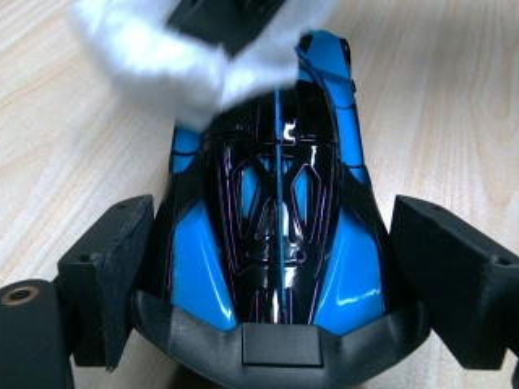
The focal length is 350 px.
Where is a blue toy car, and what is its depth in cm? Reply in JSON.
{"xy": [276, 303], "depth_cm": 7.2}
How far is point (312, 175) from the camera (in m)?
0.09
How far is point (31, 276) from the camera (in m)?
0.11
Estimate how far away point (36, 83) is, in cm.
15.0
